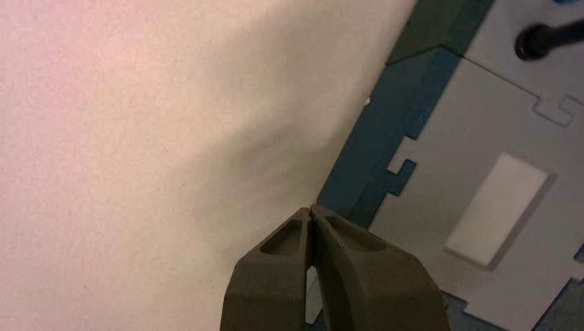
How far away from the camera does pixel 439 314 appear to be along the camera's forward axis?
2.73 inches

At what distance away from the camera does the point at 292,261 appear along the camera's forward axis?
8.4cm

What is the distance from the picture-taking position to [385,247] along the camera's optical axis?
0.299 feet

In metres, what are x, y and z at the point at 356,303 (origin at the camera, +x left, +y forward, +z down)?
(-0.016, 0.075, 0.034)

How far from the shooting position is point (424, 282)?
73mm

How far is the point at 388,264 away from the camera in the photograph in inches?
3.19

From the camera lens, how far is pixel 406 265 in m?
0.080

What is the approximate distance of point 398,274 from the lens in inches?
2.99

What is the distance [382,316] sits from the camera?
6.9 centimetres

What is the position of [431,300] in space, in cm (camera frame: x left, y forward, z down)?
(-3.3, 7.0, 3.2)

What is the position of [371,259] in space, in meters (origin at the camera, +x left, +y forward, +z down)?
(-0.023, 0.084, 0.026)

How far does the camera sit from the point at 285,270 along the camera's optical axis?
0.079m
